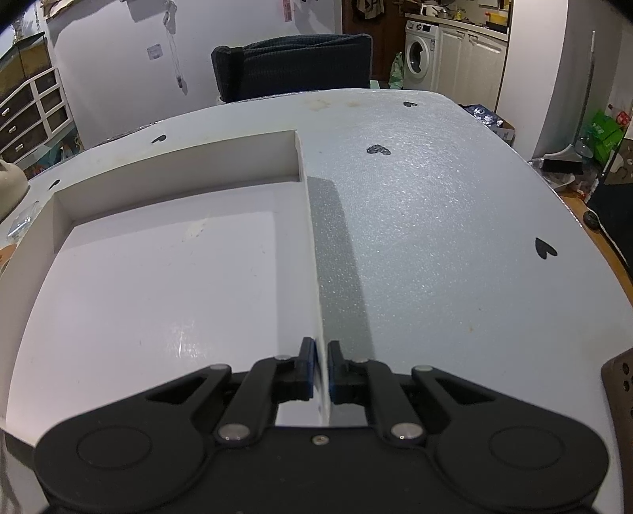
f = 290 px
(1) How far from the camera would you say the dark chair at [294, 65] is? (in m) Format: JSON
Solution: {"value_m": 0.525}
(2) camera to the point at [546, 101] distance pls
(in m) Format: JSON
Solution: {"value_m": 0.934}
(3) Say the depth of the point at [385, 333]. (in m) Format: JSON
Solution: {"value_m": 0.173}
(4) In this photo, does the point at [220, 312] lie less than 0.1 m from the point the shot was taken from? Format: JSON
Solution: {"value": false}
(5) Distance of the point at [345, 396] from the lens? (in m) Format: JSON
Solution: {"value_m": 0.087}
(6) How far back from the lens is the point at [99, 267]? (in m) Format: JSON
Solution: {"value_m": 0.218}
(7) Which one's further back, the point at [352, 317] or the point at [252, 413]? Format: JSON
Solution: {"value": "point at [352, 317]"}
(8) Now find how far the point at [220, 312] is from the dark chair at [294, 65]. (in m) Format: JSON
Solution: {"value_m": 0.591}
